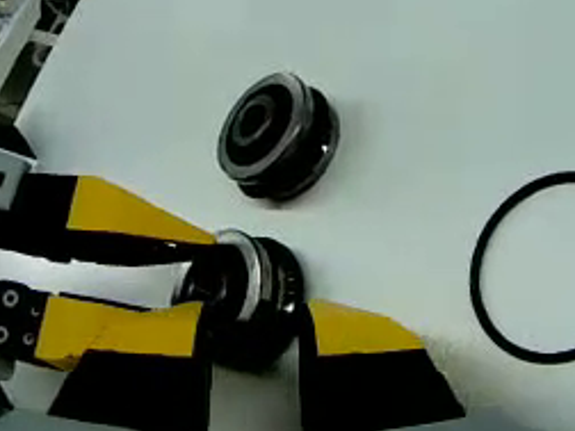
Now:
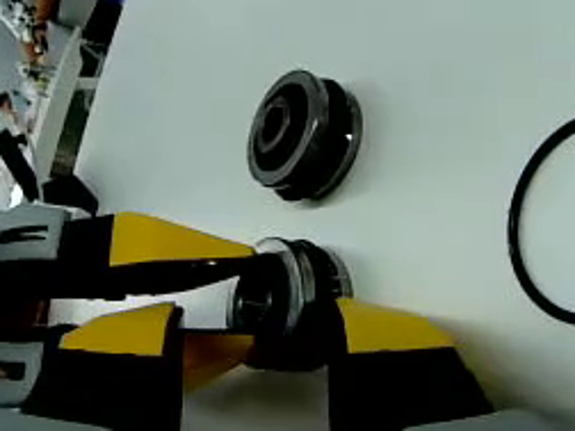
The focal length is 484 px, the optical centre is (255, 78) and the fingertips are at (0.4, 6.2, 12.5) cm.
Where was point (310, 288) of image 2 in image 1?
[267, 286]
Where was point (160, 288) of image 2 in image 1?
[110, 259]
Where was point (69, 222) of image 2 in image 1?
[28, 174]
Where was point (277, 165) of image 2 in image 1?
[250, 161]
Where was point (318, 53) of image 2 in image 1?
[304, 60]
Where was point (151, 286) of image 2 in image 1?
[101, 255]
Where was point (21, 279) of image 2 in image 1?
out of view
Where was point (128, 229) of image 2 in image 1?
[91, 194]
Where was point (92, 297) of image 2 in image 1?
[36, 255]
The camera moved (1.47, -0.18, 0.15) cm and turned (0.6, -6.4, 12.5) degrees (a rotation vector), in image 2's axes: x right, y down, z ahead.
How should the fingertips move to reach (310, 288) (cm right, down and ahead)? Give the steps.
In image 1: (267, 286)
Lens distortion: noticeable, but triangulation still works here
Without the rotation = (267, 286) rotated by (-0.6, 6.4, -12.5) degrees = (368, 281)
Disparity in x = 368 − 310 = 58 px
Pixels from centre = 368 − 255 = 113 px
Depth = (focal length × move right − pixels from centre × move ahead) ÷ disparity = (484 × 1.47 − 113 × 0.15) ÷ 58 = (711.48 − 16.95) ÷ 58 = 694.53 ÷ 58 = 12.0 cm
Right of the camera ≈ 1.5 cm
Down from the camera ≈ 5.6 cm
From the fingertips = (right, down, depth) − fingertips = (1.5, 5.6, 12.0) − (0.4, 6.2, 12.5) = (1.1, -0.6, -0.5) cm
Is that point where the fingertips would close? yes
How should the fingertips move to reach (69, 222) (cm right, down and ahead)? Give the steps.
In image 1: (28, 174)
Lens distortion: noticeable, but triangulation still works here
Without the rotation = (28, 174) rotated by (-0.6, 6.4, -12.5) degrees = (115, 214)
Disparity in x = 115 − 69 = 46 px
Pixels from centre = 115 − 255 = -140 px
Depth = (focal length × move right − pixels from centre × move ahead) ÷ disparity = (484 × 1.47 − (-140) × 0.15) ÷ 46 = (711.48 − (-21)) ÷ 46 = 732.48 ÷ 46 = 15.9 cm
Right of the camera ≈ -6.6 cm
Down from the camera ≈ 5.1 cm
From the fingertips = (right, down, depth) − fingertips = (-6.6, 5.1, 15.9) − (0.4, 6.2, 12.5) = (-7.0, -1.1, 3.4) cm
Is that point where the fingertips would close? no
